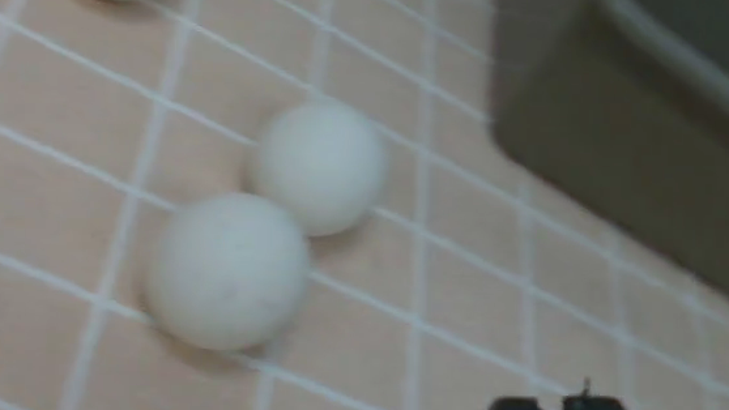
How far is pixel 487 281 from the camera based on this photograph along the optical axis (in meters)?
0.419

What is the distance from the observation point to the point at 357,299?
37.1cm

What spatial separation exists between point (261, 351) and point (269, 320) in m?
0.031

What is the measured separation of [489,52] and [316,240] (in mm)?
169

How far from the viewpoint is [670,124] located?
0.409 meters

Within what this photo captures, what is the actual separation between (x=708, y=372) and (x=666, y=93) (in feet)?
0.472

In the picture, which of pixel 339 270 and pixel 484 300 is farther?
pixel 484 300

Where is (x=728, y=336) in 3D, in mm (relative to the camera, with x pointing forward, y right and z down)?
(511, 161, 59)

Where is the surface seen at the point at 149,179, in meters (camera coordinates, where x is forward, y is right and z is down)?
(0.344, -0.060, -0.007)

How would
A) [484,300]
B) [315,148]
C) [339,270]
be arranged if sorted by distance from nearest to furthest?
[315,148] < [339,270] < [484,300]

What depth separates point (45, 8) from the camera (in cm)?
35.7

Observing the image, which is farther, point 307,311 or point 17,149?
point 307,311

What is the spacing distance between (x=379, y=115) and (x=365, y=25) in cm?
4.7

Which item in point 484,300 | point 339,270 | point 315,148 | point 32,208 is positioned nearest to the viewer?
point 32,208

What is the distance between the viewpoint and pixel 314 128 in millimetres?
345

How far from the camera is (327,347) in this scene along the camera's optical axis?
35.1 centimetres

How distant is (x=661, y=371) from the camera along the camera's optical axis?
46.0 cm

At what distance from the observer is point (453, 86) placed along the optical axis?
0.474 m

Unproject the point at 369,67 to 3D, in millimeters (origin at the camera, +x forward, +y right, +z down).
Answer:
(445, 2, -52)

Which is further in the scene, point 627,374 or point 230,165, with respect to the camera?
point 627,374

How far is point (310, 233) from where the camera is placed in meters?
0.352

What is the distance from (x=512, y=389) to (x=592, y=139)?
10.0 cm
